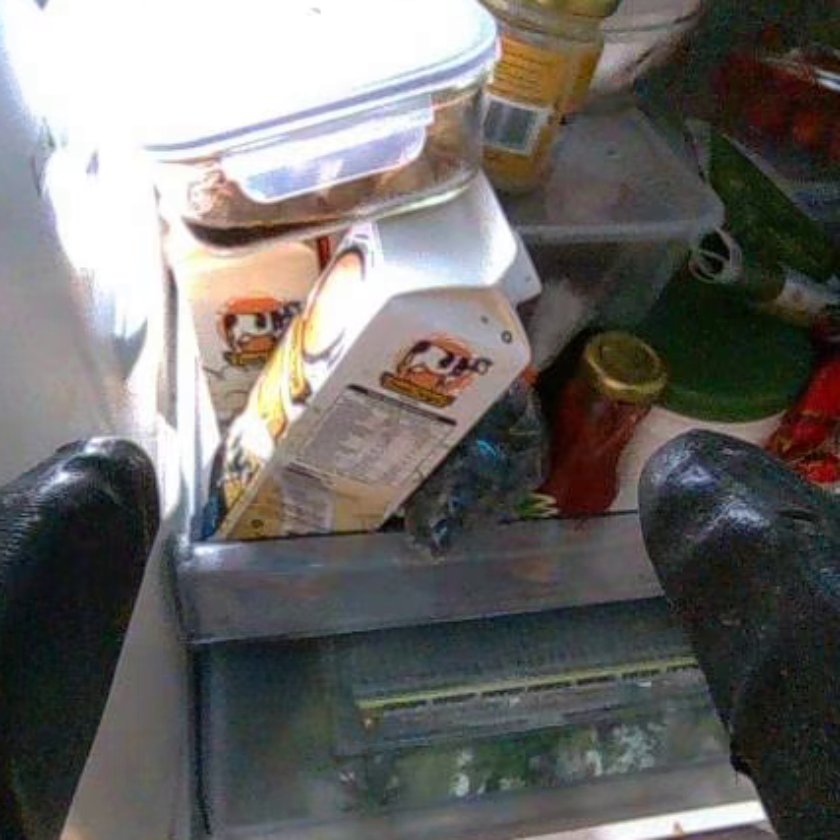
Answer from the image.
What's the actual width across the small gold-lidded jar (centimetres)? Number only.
3.9

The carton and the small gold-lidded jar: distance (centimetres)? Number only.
11.3

